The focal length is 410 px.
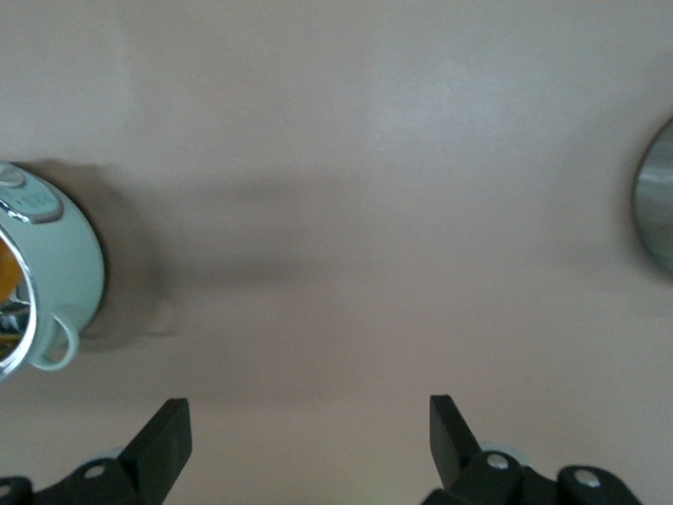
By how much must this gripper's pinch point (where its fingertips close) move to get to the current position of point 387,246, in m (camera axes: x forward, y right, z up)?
(0.357, 0.073, 0.069)

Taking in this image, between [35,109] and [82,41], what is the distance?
105mm

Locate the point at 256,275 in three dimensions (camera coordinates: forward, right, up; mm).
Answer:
(540, -110, -28)

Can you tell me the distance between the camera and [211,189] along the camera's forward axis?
0.512m

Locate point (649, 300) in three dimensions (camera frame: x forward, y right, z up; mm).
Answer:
(523, 403, -60)

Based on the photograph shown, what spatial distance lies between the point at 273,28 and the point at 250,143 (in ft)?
0.429

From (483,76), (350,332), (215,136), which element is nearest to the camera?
(483,76)

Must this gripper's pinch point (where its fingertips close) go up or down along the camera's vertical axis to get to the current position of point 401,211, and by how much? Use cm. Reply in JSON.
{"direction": "up", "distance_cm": 11.2}

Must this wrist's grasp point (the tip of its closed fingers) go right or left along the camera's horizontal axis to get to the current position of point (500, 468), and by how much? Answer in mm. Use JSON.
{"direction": "right", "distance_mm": 51}

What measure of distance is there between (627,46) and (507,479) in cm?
53.0

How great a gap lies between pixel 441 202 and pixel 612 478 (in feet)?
1.407

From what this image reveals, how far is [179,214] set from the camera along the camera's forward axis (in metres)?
0.523

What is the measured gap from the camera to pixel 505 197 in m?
0.497

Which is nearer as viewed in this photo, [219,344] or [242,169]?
[242,169]

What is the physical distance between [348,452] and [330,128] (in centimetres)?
46.4

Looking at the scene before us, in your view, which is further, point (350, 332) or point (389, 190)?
point (350, 332)

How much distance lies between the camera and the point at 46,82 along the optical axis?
1.597 feet

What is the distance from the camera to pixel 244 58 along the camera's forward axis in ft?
1.540

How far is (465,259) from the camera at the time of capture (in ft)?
1.706

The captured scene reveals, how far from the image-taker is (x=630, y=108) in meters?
0.464

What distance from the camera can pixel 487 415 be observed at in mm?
578

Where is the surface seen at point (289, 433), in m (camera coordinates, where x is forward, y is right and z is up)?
(0.603, -0.073, -0.267)

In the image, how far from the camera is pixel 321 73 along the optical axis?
47.0 cm

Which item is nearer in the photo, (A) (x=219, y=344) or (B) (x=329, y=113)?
(B) (x=329, y=113)

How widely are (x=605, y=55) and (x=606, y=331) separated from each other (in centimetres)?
34.3

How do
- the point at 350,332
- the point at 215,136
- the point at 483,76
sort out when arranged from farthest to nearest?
1. the point at 350,332
2. the point at 215,136
3. the point at 483,76

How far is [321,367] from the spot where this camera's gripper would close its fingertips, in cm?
41.9
